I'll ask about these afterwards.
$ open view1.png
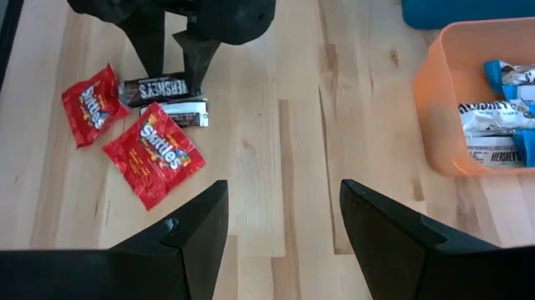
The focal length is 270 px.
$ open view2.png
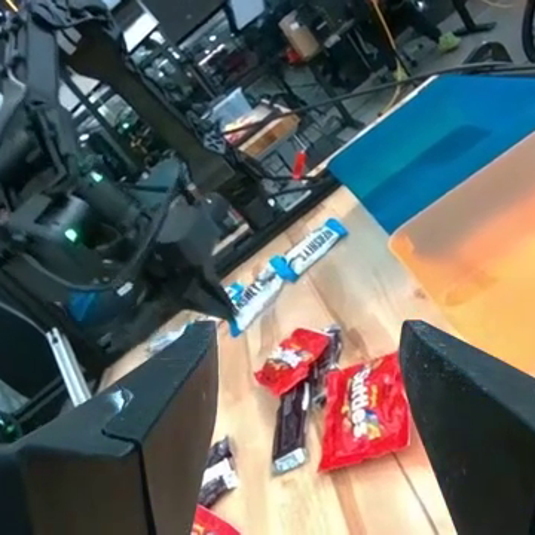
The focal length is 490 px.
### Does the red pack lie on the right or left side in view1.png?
left

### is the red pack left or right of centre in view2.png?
right

